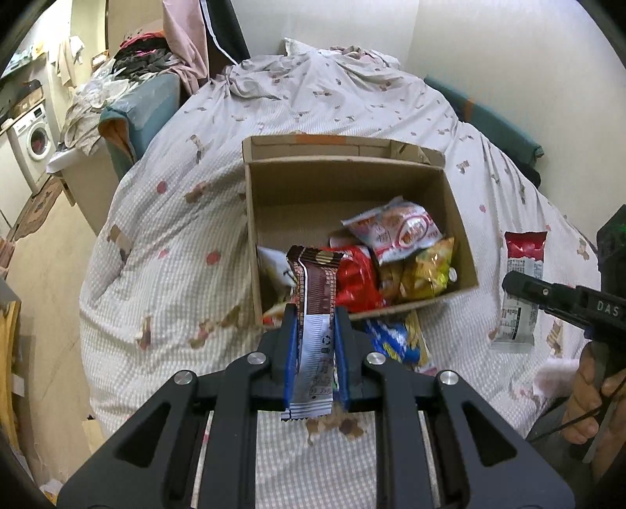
Please tell me the depth of the bedspread @ (164, 282) as seen from the camera.
Answer: roughly 28.9 cm
Find the distance between the cardboard box @ (270, 219) and the camera.
Answer: roughly 34.2 cm
Distance of the spot at (254, 153) from the lens?
Answer: roughly 40.4 cm
What's the distance between the bedspread @ (164, 282) and the cardboard box @ (270, 219)?
Answer: roughly 18.0 cm
Can you tell me whether the spot at (357, 348) or the glossy red packet @ (358, 280) is closer to the camera?
Answer: the spot at (357, 348)
Is the brown-and-silver bar wrapper @ (315, 313) further away from the camera than the yellow crinkled bag @ (428, 269)? Answer yes or no.
Answer: no
